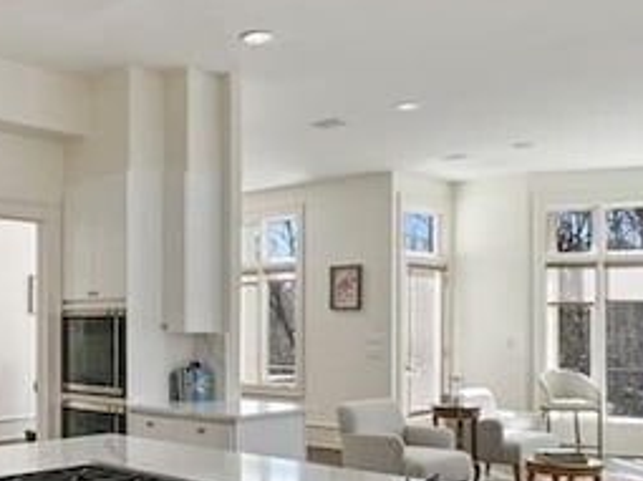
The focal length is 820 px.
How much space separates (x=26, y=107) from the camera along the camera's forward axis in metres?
4.96

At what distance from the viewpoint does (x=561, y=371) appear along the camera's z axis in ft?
29.3

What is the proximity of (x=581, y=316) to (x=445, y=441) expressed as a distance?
11.1ft

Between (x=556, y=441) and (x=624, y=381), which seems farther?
(x=624, y=381)

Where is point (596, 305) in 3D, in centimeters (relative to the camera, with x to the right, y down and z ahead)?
(283, 74, 923)

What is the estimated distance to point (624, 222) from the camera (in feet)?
30.5

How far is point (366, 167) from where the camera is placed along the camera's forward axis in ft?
28.2

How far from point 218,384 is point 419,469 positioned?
1533 millimetres

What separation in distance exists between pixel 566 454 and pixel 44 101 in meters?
4.36

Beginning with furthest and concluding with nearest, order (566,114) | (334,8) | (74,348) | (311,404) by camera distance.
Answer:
(311,404)
(566,114)
(74,348)
(334,8)

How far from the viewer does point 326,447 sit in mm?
8539

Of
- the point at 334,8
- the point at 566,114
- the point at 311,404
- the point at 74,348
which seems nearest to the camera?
the point at 334,8

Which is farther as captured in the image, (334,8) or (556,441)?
(556,441)

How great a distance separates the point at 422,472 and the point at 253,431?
161 centimetres

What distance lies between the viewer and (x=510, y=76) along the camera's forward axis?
18.8 ft

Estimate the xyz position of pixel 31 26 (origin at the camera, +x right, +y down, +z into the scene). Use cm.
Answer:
(-154, -113, 434)

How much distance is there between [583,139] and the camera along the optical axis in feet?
25.4

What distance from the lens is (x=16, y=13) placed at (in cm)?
417

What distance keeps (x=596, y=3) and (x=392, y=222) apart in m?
4.34

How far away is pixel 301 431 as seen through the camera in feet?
16.3

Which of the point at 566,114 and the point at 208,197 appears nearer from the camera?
the point at 208,197

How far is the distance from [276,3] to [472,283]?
6043 mm

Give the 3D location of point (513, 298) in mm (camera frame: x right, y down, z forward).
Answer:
(2048, 675, 9475)
